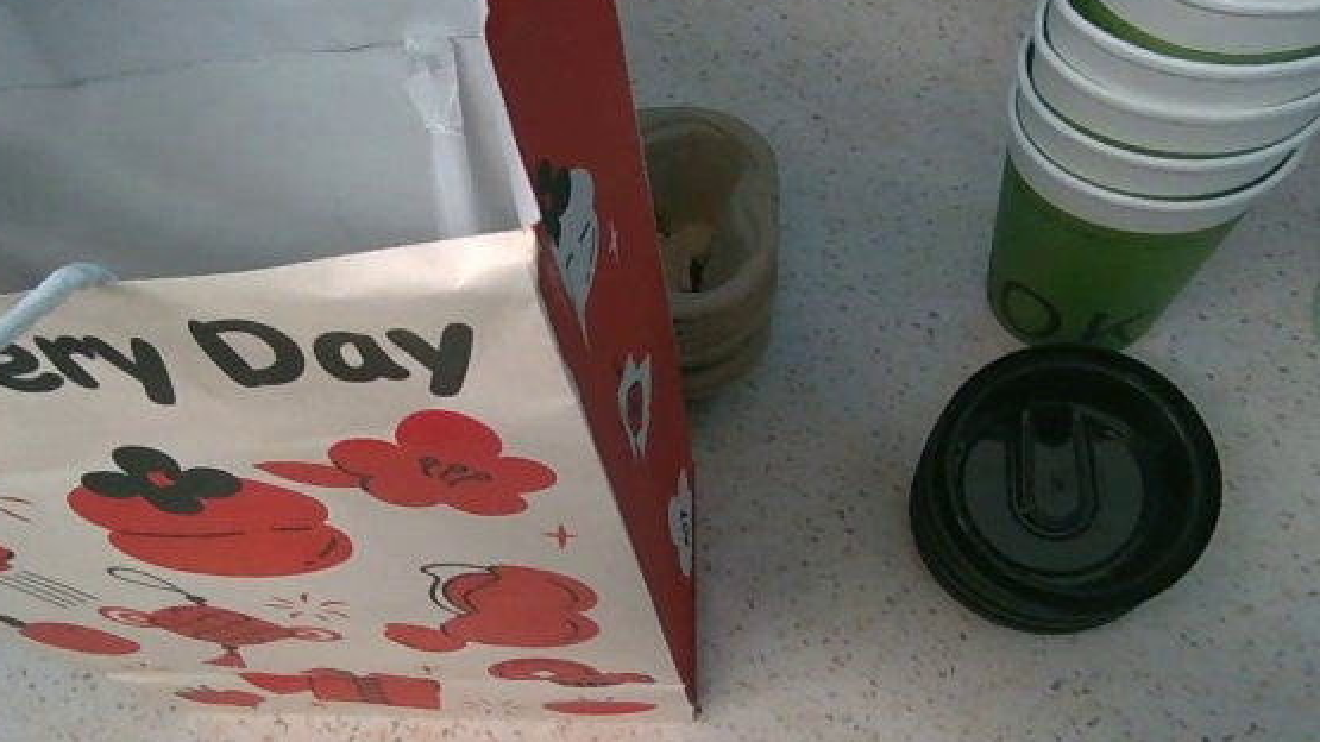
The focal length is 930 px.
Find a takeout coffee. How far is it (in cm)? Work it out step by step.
Location: (1061, 483)
Endpoints: (955, 598), (1170, 383)
Span in the image = √((1170 − 955)² + (598 − 383)²) = 304 px
True span ≈ 9.8 cm
Depth = focal length × true span / span in the image = 930 × 9.8 / 304 = 30.0 cm
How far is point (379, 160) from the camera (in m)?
0.247
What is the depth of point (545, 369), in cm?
13.7
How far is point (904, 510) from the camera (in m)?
0.368
